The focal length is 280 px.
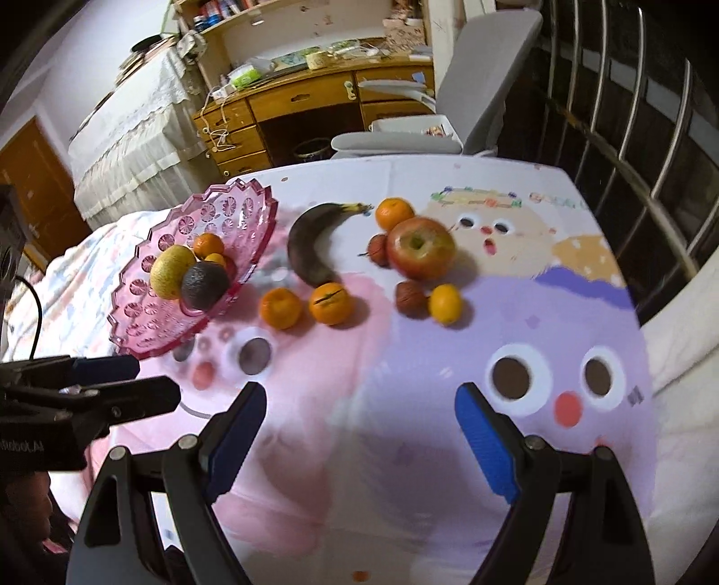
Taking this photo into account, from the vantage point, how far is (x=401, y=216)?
293 millimetres

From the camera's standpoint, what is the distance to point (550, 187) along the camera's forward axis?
1.080 feet

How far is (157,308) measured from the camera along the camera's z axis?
12.14 inches

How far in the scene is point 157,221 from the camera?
2.360 ft

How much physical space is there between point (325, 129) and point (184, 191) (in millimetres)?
907

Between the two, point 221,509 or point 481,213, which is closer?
point 221,509

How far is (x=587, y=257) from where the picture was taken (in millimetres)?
256

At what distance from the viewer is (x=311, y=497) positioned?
0.618ft

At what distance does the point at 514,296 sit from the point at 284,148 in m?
1.491

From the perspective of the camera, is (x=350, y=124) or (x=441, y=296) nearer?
(x=441, y=296)

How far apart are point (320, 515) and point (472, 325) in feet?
0.713

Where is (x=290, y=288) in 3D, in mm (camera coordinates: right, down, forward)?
(-80, -25, 304)

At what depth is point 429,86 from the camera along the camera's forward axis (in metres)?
0.800

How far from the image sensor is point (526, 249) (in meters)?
0.277

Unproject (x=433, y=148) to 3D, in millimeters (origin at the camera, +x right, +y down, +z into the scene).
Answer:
(127, -281, 408)

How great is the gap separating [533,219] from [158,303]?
529mm

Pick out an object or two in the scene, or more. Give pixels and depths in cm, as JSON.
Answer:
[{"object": "table", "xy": [360, 495], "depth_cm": 18.4}, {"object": "apple", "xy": [421, 248], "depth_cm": 23.9}]

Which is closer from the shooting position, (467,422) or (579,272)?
(467,422)
